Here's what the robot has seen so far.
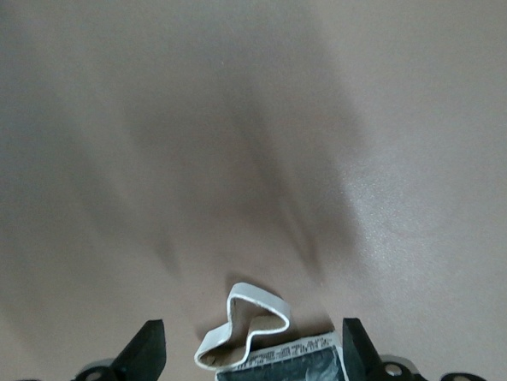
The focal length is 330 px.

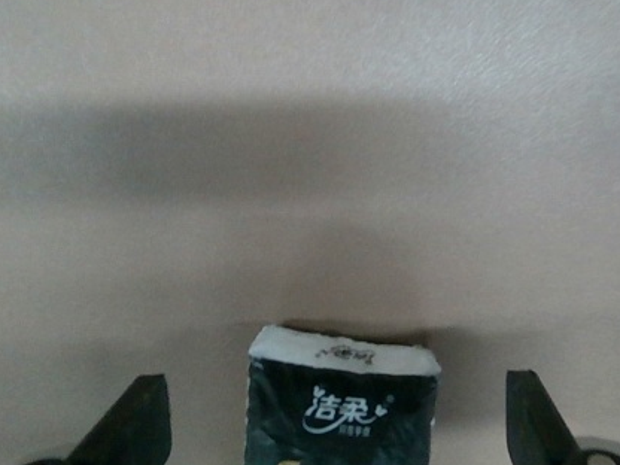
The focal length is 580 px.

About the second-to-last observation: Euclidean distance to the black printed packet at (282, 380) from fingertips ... 5 cm
